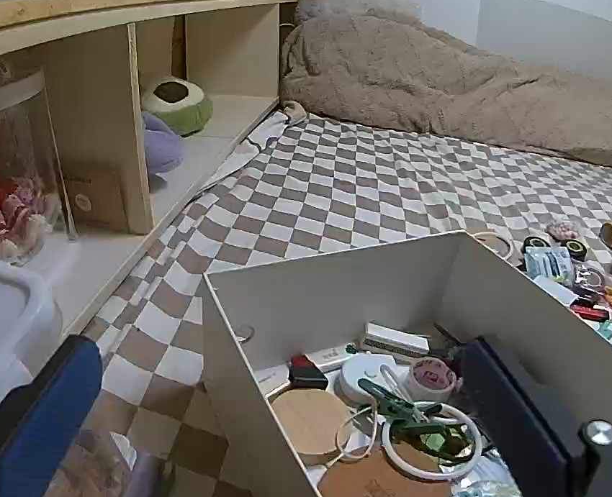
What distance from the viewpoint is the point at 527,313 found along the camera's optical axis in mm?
359

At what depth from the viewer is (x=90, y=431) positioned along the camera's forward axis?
0.585ft

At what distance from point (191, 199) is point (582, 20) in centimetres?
135.4

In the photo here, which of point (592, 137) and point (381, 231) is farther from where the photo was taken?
point (592, 137)

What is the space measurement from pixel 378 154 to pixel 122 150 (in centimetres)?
57.6

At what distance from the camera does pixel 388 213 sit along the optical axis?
694 millimetres

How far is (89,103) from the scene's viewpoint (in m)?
0.415

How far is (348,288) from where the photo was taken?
1.262ft

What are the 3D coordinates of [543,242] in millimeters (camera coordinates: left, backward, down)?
(-392, -654, -4)

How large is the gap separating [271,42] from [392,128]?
0.369 metres

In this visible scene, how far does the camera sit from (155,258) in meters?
0.502

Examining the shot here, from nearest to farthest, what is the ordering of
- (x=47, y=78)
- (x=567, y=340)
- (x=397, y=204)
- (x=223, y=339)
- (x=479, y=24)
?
1. (x=223, y=339)
2. (x=567, y=340)
3. (x=47, y=78)
4. (x=397, y=204)
5. (x=479, y=24)

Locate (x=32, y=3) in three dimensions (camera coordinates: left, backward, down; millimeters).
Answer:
(193, -234, -171)

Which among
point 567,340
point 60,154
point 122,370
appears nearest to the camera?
point 567,340

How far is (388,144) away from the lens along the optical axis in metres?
0.956

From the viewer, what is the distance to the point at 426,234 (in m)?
0.661

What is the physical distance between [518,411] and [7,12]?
33.5 cm

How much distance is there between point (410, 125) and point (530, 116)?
344 mm

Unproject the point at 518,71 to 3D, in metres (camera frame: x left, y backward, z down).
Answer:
(-0.611, -1.077, -0.486)

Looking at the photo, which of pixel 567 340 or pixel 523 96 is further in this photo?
pixel 523 96

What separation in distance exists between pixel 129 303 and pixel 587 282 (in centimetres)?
59.6

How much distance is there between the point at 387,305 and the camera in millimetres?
421

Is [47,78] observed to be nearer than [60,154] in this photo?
Yes
